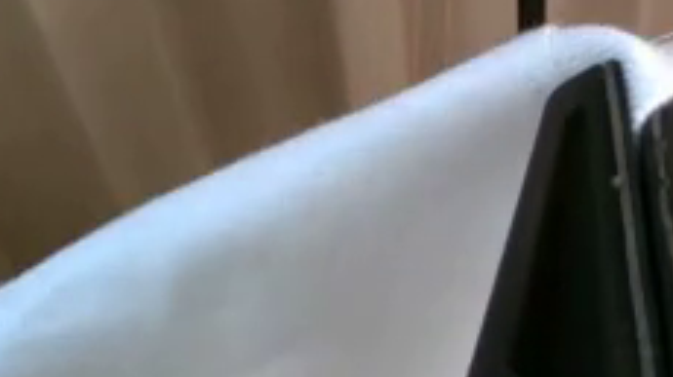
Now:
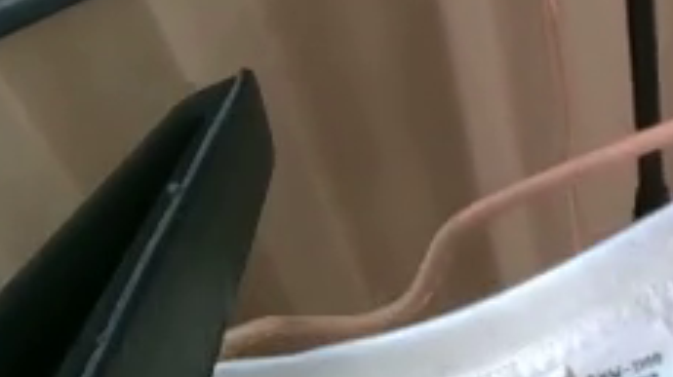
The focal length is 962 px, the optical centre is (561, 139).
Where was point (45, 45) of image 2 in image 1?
out of view
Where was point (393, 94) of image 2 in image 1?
[273, 44]
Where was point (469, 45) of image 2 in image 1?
[358, 0]
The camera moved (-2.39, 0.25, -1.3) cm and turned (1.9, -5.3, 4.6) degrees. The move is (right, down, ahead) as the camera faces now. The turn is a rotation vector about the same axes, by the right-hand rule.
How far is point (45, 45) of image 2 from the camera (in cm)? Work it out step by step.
Same point in image 1: out of view, so can't triangulate
Depth ≈ 59.3 cm
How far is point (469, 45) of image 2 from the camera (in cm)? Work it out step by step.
Same point in image 1: (358, 0)
Lens distortion: small
Corrected for the turn = (358, 0) rotated by (-1.9, 5.3, -4.6) degrees = (441, 47)
Shift in x = 441 − 469 = -28 px
Pixels from centre = 441 − 561 = -120 px
Depth = (focal length × move right − pixels from centre × move ahead) ÷ shift = (962 × (-2.39) − (-120) × (-1.3)) ÷ (-28) = (-2299.18 − 156) ÷ (-28) = -2455.18 ÷ (-28) = 87.7 cm
